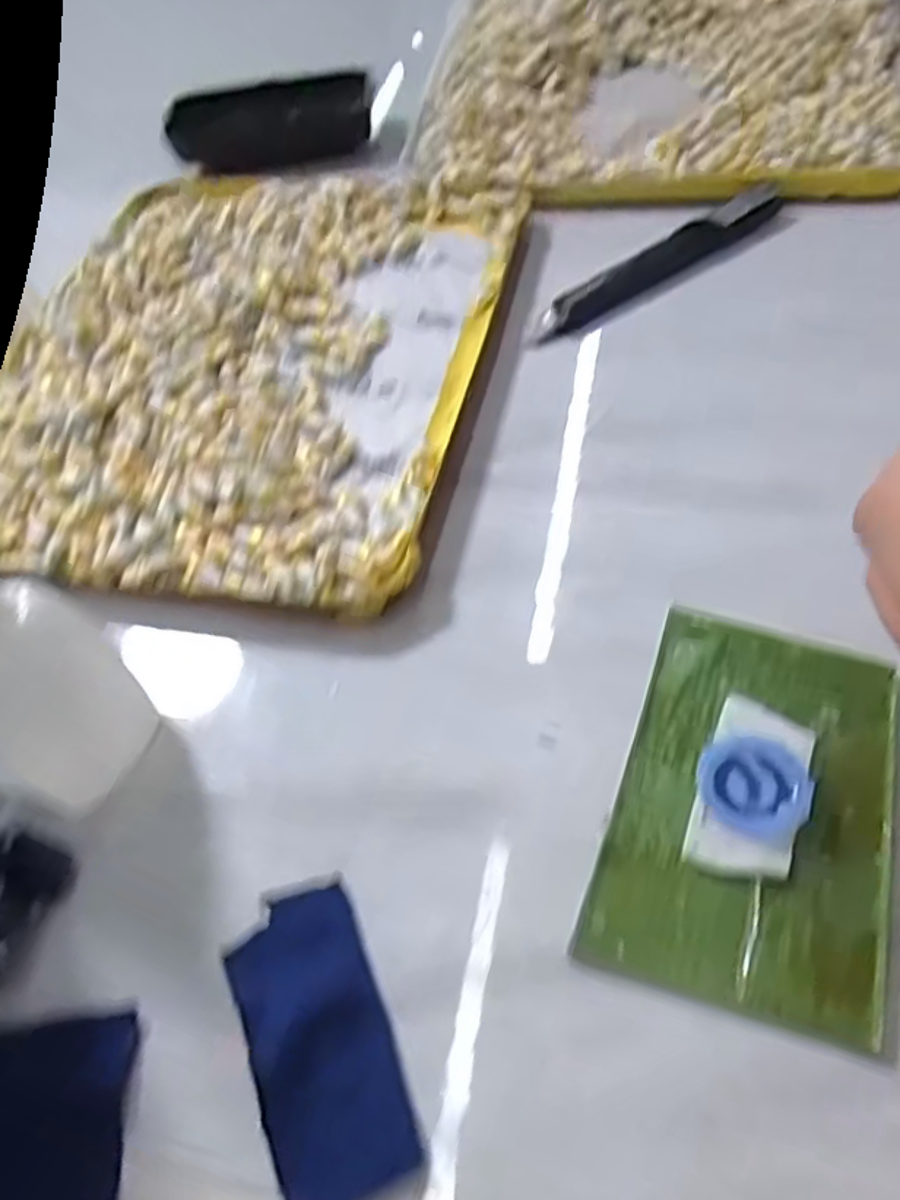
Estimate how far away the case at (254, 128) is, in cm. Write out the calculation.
Edges: (166, 140), (370, 112)
Physical span ≈ 11.2 cm
Span in the image = √((370 - 166)² + (140 - 112)²) = 206 px
Focal length ≈ 860 px
Distance from the camera = focal length × physical span / span in the image = 860 × 11.2 / 206 = 46.8 cm
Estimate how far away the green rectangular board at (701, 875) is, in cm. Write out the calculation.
Edges: (825, 646), (719, 1008)
Physical span ≈ 9.8 cm
Span in the image = √((825 - 719)² + (1008 - 646)²) = 377 px
Distance from the camera = focal length × physical span / span in the image = 860 × 9.8 / 377 = 22.4 cm
